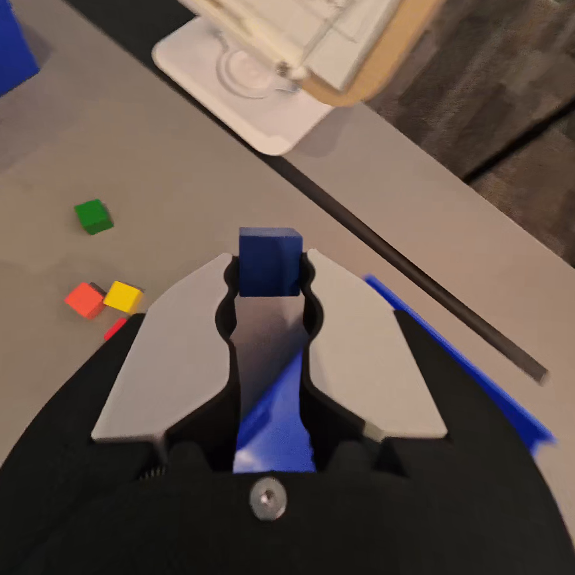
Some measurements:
Question: What's the as-the-crow-flies distance from the black strip at [408, 263] to the spot at pixel [231, 231] in cm? Leave out the unit.
Answer: 22.9

Question: Compute the norm of the vector from the blue cube at [270, 263] to the spot at pixel [118, 173]. (Unit: cm) Leave out the unit.
Answer: 32.9

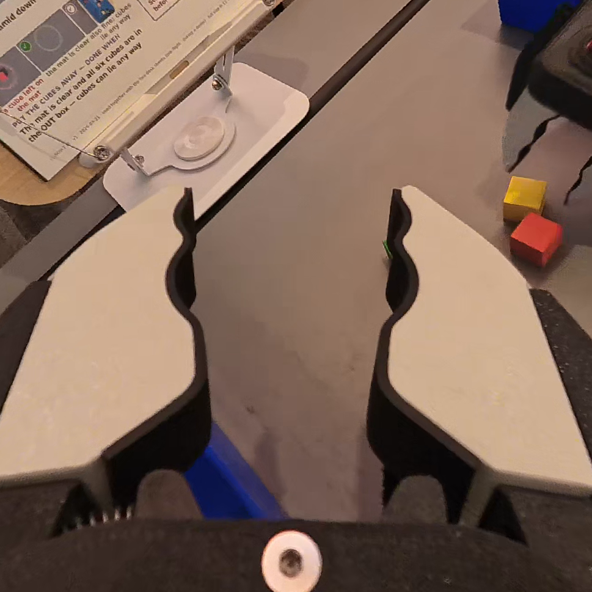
Question: What's the as-the-crow-flies distance from the spot at pixel [549, 321] to the spot at pixel [23, 482] in cm? Leave out the unit.
Answer: 8.2

Question: Compute the norm of the vector from the white stand at [212, 121] to the spot at pixel [24, 269]. (Unit: cm) Leave out the unit.
Answer: 26.6

